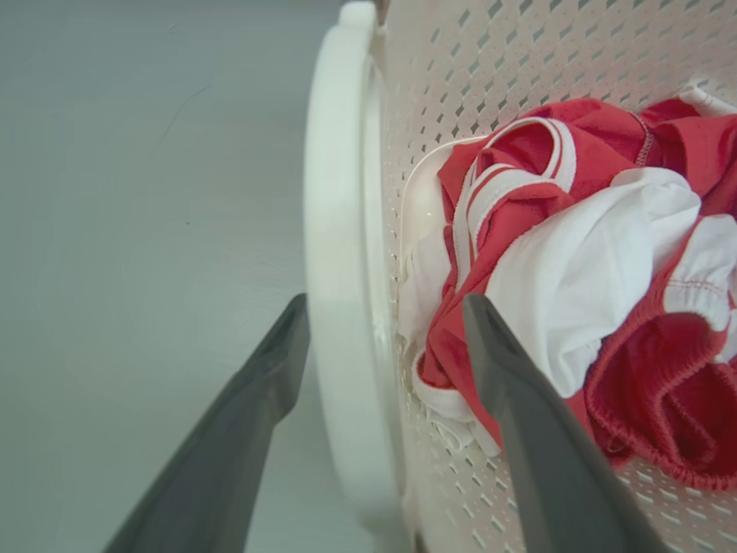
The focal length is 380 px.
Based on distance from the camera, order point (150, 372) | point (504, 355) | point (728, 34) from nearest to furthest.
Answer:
point (504, 355)
point (728, 34)
point (150, 372)

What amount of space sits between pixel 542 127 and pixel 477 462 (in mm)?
164

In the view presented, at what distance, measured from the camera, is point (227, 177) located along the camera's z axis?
24.1 centimetres

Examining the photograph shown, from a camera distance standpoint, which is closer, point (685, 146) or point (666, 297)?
point (666, 297)

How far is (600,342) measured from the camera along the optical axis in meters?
0.148

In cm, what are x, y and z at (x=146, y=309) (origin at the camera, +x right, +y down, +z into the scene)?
(-13.3, 2.0, 22.8)

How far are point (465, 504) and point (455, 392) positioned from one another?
0.045 metres

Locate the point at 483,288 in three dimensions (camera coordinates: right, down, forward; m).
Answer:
(0.049, 0.005, 0.155)

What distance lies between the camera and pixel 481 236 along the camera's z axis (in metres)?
0.162

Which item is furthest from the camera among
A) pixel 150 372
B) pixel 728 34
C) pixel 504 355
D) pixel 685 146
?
pixel 150 372

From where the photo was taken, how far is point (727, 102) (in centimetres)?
18.8

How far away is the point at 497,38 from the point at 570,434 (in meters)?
0.154

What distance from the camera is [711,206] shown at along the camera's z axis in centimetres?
19.7

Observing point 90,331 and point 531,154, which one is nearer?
point 531,154

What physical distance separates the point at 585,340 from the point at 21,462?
0.310m

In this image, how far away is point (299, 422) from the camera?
220 mm

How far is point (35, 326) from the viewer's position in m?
0.224

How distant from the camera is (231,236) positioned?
23.6 cm

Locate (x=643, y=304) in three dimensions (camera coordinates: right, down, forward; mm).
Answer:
(112, 11, 143)

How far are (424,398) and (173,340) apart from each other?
15.4cm

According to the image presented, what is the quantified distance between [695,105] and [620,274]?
134 millimetres

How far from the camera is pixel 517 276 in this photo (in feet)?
0.475

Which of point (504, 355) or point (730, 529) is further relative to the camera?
point (730, 529)
